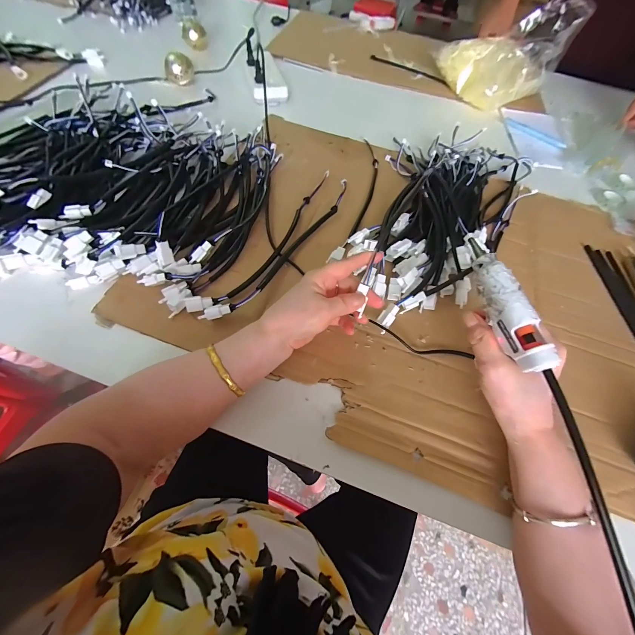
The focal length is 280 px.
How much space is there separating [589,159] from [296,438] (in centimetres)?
83.1

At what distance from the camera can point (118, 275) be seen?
358 millimetres

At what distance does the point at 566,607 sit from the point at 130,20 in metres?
1.406

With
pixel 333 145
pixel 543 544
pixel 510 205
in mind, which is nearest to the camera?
pixel 543 544

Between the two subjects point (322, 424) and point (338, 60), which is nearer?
point (322, 424)

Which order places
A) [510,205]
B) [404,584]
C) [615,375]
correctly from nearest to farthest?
[615,375], [510,205], [404,584]

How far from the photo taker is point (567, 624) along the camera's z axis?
0.704 ft

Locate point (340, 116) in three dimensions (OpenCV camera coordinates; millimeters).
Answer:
(52, -448, 627)

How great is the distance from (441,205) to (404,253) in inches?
4.45

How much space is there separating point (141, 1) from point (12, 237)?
0.929m

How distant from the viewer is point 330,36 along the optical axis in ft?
2.782

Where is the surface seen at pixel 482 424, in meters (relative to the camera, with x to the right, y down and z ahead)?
(0.177, 0.114, 0.301)

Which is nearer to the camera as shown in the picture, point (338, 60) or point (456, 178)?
point (456, 178)

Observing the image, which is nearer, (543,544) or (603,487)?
(543,544)

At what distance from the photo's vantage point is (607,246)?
1.542 ft

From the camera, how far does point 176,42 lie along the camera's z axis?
0.829m

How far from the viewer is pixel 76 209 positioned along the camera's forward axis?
408 mm

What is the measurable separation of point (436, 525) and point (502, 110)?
47.79 inches

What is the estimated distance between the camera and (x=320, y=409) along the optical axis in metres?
0.312

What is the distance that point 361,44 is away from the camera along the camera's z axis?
833 millimetres

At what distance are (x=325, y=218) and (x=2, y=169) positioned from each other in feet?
1.627

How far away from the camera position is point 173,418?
252mm

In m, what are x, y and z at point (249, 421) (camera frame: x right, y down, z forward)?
(-0.072, 0.110, 0.299)
